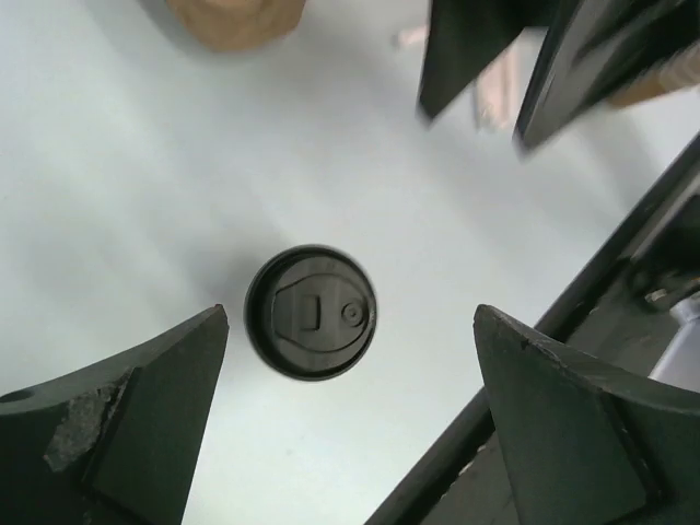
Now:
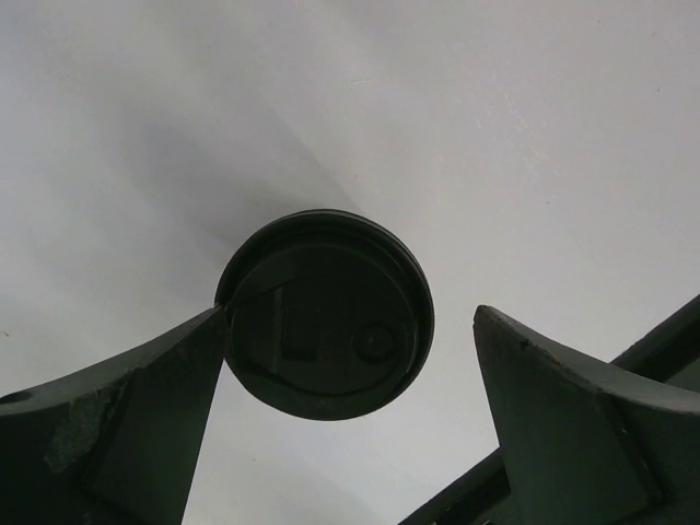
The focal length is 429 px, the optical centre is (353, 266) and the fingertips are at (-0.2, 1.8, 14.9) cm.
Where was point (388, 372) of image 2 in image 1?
[361, 331]
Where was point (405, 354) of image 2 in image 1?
[369, 319]
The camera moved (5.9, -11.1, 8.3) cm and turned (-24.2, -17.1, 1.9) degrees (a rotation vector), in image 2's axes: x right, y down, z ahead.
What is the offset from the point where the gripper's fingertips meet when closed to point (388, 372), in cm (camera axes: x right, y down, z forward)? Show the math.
In image 1: (361, 331)
Lens distortion: small
With the camera's turn undone = (361, 331) rotated by (24.2, 17.1, -1.9) degrees = (497, 141)
Shift in y = 141 − 372 = -231 px
Pixels from centre = 141 − 266 = -125 px
Depth = (focal length × move down − pixels from centre × move ahead) / shift = (429 × (-11.1) − (-125) × 8.3) / (-231) = (-4761.9 − (-1037.5)) / (-231) = -3724.4 / (-231) = 16.1 cm
Right of the camera = (x − centre x) × depth / focal length = (388 − 353) × 16.1 / 429 = 1.3 cm
Down from the camera = (y − centre y) × depth / focal length = (372 − 266) × 16.1 / 429 = 4.0 cm
From the fingertips = (right, down, depth) − fingertips = (1.3, 4.0, 16.1) − (-0.2, 1.8, 14.9) = (1.5, 2.2, 1.2) cm
Is that point where the fingertips would close? no
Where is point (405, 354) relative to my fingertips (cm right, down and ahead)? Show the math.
In image 1: (369, 319)
Lens distortion: small
With the camera's turn undone = (369, 319) rotated by (24.2, 17.1, -1.9) degrees = (507, 127)
Shift in y = 127 − 354 = -227 px
Pixels from centre = 127 − 266 = -139 px
Depth = (focal length × move down − pixels from centre × move ahead) / shift = (429 × (-11.1) − (-139) × 8.3) / (-227) = (-4761.9 − (-1153.7)) / (-227) = -3608.2 / (-227) = 15.9 cm
Right of the camera = (x − centre x) × depth / focal length = (405 − 353) × 15.9 / 429 = 1.9 cm
Down from the camera = (y − centre y) × depth / focal length = (354 − 266) × 15.9 / 429 = 3.3 cm
From the fingertips = (right, down, depth) − fingertips = (1.9, 3.3, 15.9) − (-0.2, 1.8, 14.9) = (2.1, 1.5, 1.0) cm
Is that point where the fingertips would close? maybe
